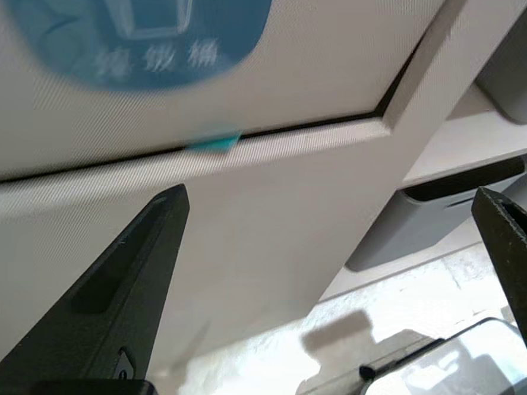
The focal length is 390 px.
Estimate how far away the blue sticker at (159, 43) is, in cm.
15.4
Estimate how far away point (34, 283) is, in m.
0.26
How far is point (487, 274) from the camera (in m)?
0.90
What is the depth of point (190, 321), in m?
0.49
